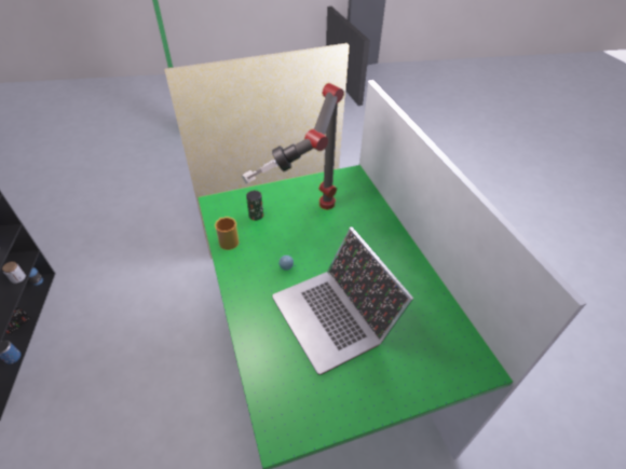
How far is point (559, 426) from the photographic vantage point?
1941 mm

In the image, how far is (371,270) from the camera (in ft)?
4.604

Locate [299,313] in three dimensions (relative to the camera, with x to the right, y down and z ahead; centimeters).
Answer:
(-4.7, 27.4, 145.9)

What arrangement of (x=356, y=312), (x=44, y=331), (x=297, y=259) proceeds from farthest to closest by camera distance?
(x=44, y=331) → (x=297, y=259) → (x=356, y=312)

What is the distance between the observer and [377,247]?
66.97 inches

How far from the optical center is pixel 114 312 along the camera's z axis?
2.328 metres

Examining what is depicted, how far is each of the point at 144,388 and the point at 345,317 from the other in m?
1.192

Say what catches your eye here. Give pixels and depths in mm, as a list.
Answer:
- can (255, 205): 1732 mm
- mug (227, 237): 1628 mm
- laptop (344, 306): 1480 mm

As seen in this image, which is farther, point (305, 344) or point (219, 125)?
point (219, 125)

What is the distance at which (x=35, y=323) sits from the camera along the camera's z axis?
225.4cm

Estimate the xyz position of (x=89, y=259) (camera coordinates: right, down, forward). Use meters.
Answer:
(-1.399, 0.156, 2.599)

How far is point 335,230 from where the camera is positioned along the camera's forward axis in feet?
5.796

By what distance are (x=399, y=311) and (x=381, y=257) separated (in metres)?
0.384

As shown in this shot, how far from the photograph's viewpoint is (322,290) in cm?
153.0

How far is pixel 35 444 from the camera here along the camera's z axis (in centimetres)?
182.9

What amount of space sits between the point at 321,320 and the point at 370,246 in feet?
1.368

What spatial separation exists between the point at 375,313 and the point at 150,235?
1.879 meters
